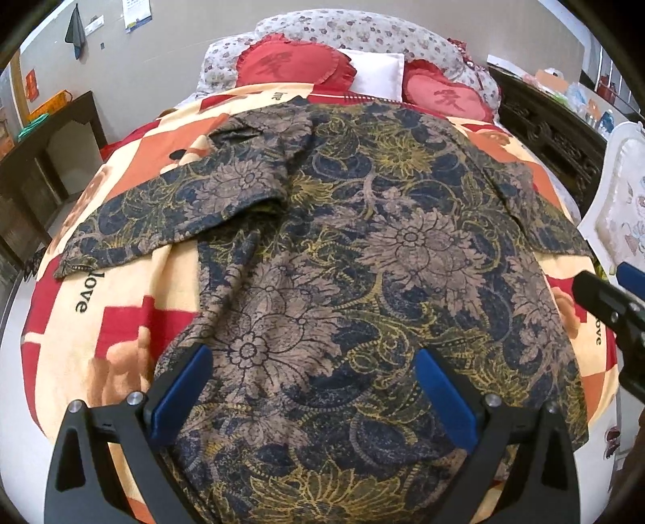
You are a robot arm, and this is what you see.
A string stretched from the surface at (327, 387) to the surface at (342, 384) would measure 1 centimetre.
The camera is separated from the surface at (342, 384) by 16 centimetres.
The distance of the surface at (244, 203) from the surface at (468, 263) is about 23 centimetres.
